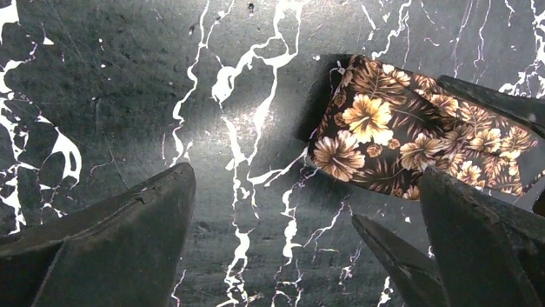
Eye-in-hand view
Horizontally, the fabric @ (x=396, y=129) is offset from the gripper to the right.
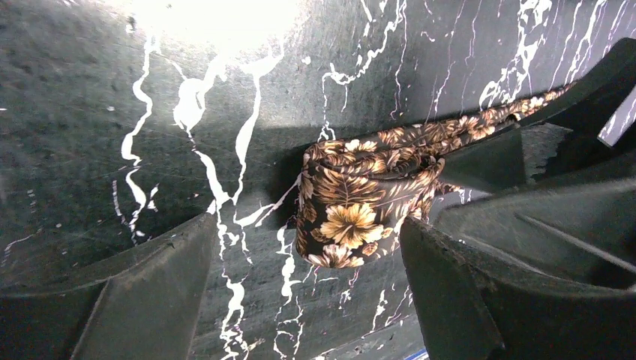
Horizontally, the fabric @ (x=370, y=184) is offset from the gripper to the right.
